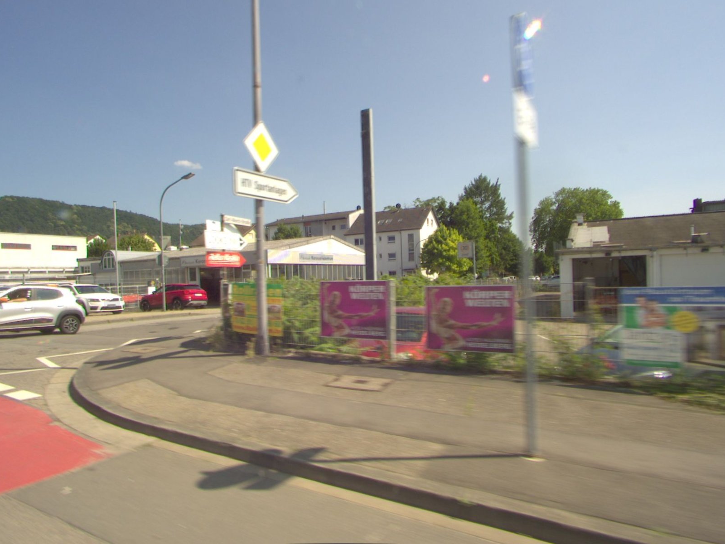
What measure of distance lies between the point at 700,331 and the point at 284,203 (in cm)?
593

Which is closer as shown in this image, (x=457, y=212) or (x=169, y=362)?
(x=169, y=362)

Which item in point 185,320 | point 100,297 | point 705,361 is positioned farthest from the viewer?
point 100,297

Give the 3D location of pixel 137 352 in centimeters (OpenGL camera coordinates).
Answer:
(-405, -138, -778)

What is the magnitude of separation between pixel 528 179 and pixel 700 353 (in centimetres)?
302

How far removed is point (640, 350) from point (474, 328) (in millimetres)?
1816

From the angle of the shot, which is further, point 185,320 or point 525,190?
point 185,320

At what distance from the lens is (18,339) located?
36.4 ft

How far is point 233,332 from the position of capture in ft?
27.8

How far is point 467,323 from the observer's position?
593cm

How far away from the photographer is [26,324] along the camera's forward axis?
12.2m

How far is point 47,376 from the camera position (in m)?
6.52

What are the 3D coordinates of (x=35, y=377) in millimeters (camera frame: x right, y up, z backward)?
(-4919, -1520, -6412)

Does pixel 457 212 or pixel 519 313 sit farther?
pixel 457 212

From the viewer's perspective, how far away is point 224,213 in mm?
9373

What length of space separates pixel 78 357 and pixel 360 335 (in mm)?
5518

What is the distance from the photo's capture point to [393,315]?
21.1 ft

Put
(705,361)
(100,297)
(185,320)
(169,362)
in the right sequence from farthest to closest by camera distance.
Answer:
(100,297) > (185,320) > (169,362) > (705,361)

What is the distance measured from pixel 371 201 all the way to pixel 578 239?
2331 cm

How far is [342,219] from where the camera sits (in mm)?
79338

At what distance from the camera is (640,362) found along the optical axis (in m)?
5.09

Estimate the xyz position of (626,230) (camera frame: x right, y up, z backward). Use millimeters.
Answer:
(18495, 2751, -32373)

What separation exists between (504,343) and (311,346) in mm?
2999
